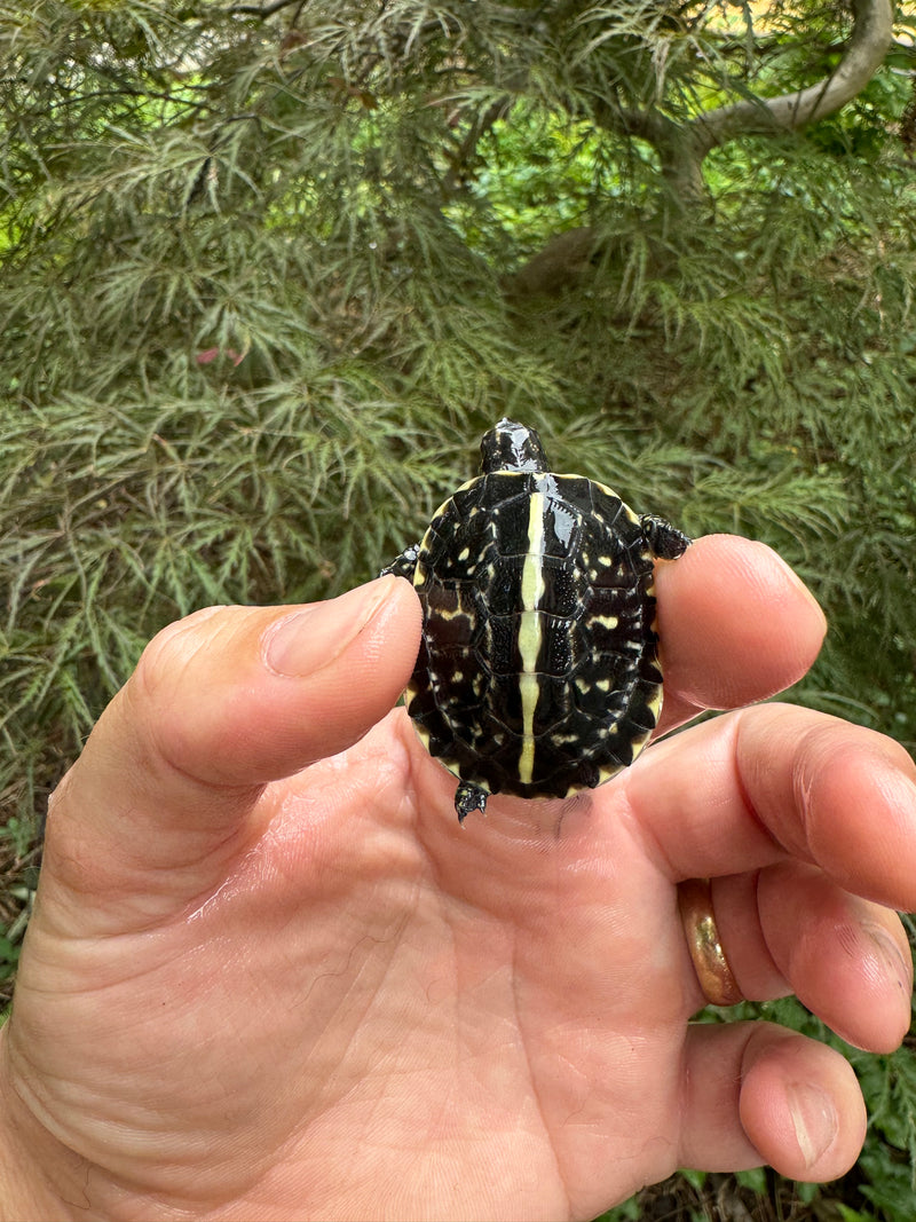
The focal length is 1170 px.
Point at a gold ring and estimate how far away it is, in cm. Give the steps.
Position in the image: (707, 944)
Opposite edges: (688, 878), (725, 1004)
Apparent size = √((725 − 688)² + (1004 − 878)²) = 131 px
True size ≈ 1.5 cm
Depth = focal length × true size / apparent size = 1170 × 1.5 / 131 = 13.4 cm
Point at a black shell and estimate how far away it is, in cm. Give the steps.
Position in the image: (534, 630)
Opposite edges: (530, 795), (537, 439)
Apparent size = √((537 − 530)² + (795 − 439)²) = 356 px
True size ≈ 4.2 cm
Depth = focal length × true size / apparent size = 1170 × 4.2 / 356 = 13.8 cm
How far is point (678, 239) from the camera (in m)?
0.173
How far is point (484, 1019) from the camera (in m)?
0.131
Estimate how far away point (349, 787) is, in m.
0.137
